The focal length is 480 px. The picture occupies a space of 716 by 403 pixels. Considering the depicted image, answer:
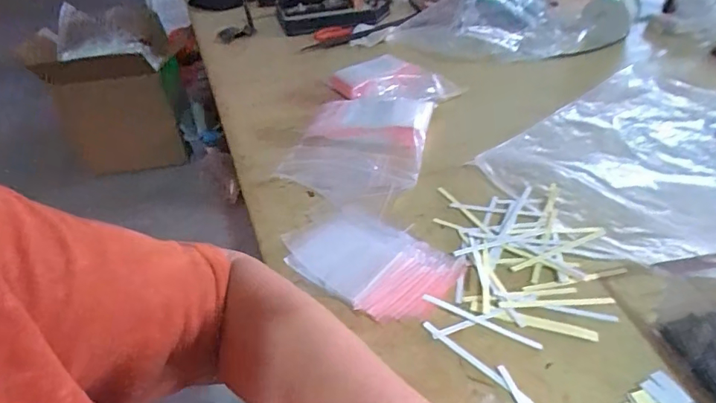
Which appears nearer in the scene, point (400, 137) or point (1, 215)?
point (1, 215)

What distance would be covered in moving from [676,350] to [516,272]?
5.06 inches

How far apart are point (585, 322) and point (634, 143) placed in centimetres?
29.3

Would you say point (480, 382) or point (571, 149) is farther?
point (571, 149)

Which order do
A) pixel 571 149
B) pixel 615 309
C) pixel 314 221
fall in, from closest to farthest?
1. pixel 615 309
2. pixel 314 221
3. pixel 571 149

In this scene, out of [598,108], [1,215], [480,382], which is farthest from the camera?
[598,108]

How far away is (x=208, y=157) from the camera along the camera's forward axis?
5.543 feet

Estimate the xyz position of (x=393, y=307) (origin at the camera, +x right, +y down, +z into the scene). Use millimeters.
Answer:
(29, 88, 398)

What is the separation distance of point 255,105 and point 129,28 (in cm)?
108.3

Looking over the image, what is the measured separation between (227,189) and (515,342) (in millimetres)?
1339

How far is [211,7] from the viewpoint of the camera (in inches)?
40.19

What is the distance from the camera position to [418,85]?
0.66 metres

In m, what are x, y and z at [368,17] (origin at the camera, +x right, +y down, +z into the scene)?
(0.019, -0.341, 0.885)

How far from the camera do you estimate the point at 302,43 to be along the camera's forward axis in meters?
0.88

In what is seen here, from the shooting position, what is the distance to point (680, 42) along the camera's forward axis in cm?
85.1

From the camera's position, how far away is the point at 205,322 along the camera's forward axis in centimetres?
28.5

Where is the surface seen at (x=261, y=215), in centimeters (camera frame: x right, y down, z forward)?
(-10.7, 1.6, 53.2)

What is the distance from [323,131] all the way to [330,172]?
9.8 cm

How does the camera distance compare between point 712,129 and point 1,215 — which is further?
point 712,129

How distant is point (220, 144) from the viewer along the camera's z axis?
1.60m

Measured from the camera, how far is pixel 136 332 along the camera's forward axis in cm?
25.0

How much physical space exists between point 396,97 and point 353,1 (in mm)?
284

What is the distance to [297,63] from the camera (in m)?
0.75
